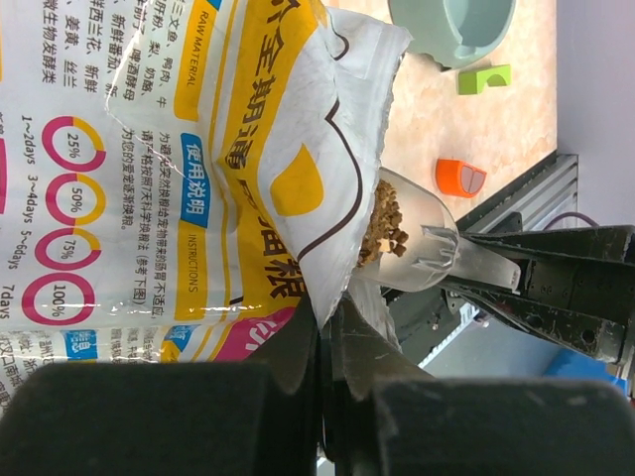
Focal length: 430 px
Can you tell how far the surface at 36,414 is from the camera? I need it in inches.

1.3

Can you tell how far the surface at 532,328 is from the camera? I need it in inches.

10.2

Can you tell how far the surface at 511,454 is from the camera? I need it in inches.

1.1

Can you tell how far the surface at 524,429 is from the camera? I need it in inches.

1.2

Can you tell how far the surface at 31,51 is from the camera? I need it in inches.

7.7

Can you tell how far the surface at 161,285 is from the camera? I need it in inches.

9.0

